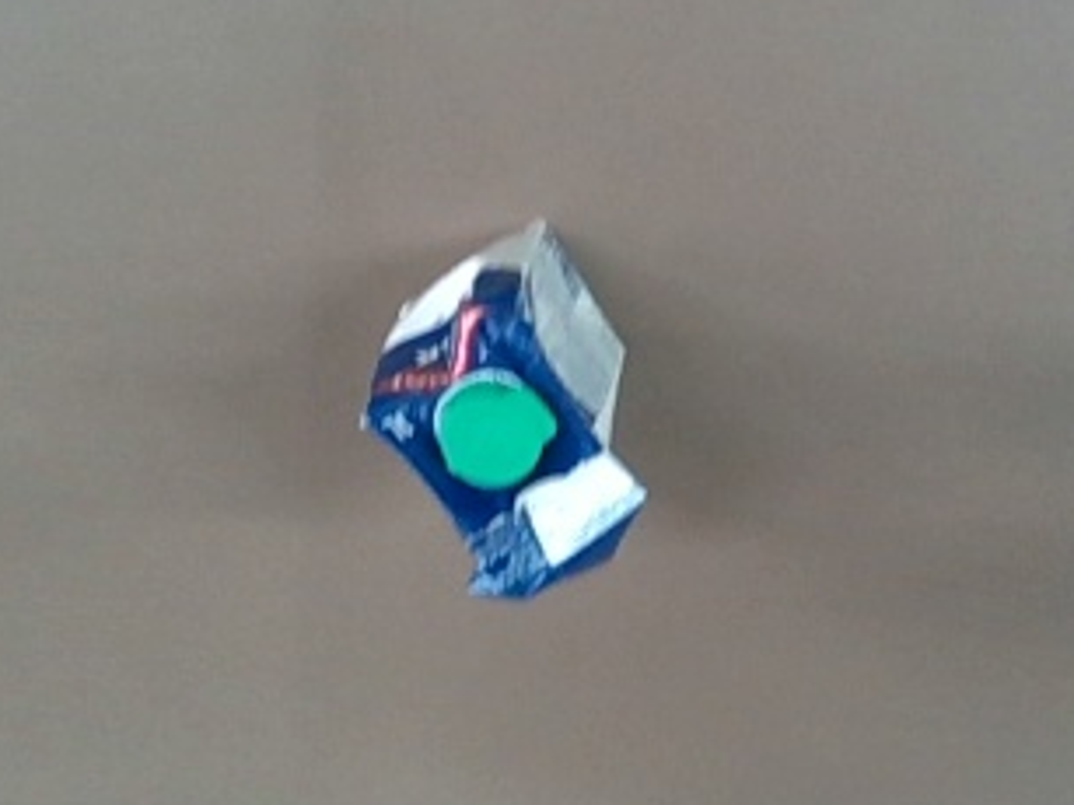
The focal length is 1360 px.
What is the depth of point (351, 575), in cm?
62.1
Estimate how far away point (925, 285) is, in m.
0.592
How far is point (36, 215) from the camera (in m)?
0.575
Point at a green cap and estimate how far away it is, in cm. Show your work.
Pixel: (495, 425)
Edges: (450, 389), (532, 471)
Span in the image = sqrt((532 - 450)**2 + (471 - 389)**2) = 116 px
True span ~ 3.4 cm
Depth = focal length * true span / span in the image = 1360 * 3.4 / 116 = 39.9 cm
